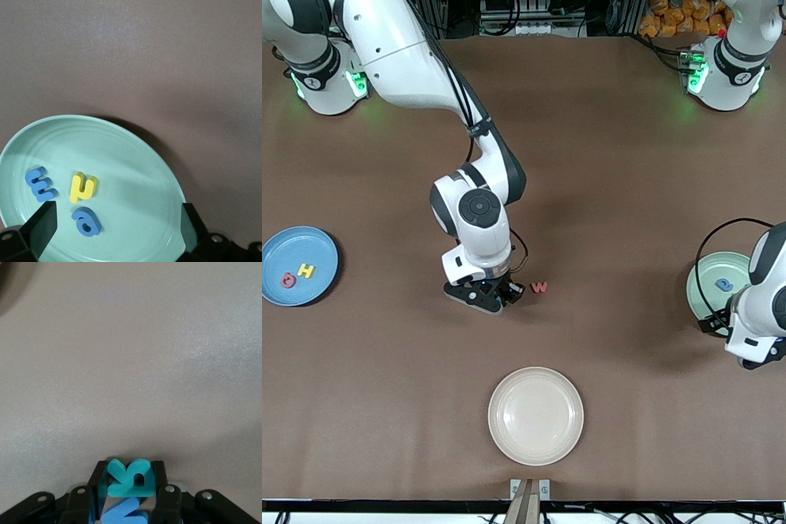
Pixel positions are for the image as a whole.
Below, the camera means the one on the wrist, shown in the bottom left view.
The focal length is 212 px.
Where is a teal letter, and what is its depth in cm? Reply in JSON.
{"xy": [129, 478], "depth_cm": 15.2}
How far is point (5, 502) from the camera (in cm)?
16.6
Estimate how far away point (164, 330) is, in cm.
16.2
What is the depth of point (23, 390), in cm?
16.8
